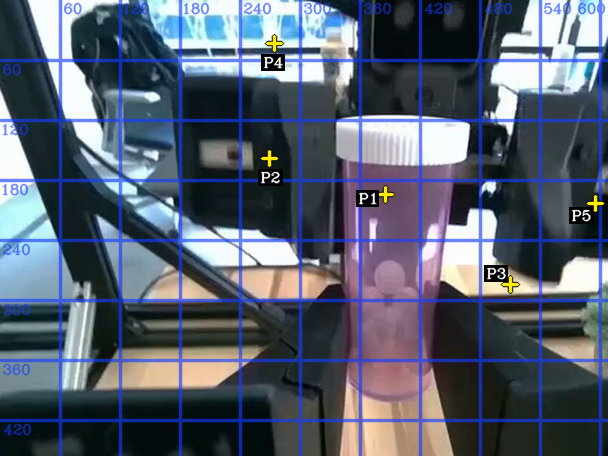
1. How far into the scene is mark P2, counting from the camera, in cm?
15.7
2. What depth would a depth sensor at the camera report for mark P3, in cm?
62.2
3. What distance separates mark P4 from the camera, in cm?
341.6
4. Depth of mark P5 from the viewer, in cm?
13.1
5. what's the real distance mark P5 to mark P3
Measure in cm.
54.9
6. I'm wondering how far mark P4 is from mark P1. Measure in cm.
366.0
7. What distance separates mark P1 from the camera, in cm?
8.0
